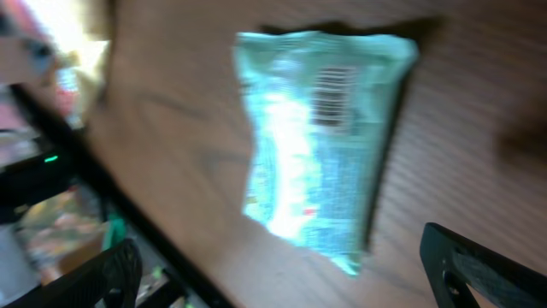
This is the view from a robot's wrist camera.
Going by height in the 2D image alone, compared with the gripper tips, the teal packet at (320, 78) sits higher.
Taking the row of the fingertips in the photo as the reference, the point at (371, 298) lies below it.
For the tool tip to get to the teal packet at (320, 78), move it 2 cm to the right, 5 cm up and 5 cm forward.
